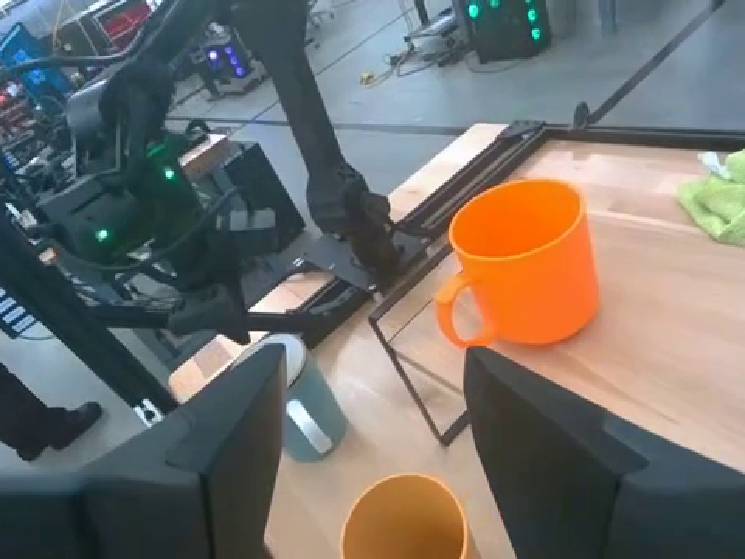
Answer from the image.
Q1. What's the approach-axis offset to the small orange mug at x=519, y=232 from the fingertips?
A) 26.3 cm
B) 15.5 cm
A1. A)

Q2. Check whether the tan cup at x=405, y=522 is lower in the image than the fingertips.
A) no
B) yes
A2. B)

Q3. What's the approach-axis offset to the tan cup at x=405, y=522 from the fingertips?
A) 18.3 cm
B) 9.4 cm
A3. A)

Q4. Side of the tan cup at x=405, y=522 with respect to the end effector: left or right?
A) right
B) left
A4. A)

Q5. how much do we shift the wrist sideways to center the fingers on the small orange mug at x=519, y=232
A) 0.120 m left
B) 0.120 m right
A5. B)

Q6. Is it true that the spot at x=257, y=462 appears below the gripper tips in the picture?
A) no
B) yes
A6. B)

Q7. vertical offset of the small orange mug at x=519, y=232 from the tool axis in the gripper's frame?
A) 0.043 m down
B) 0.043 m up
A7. A)

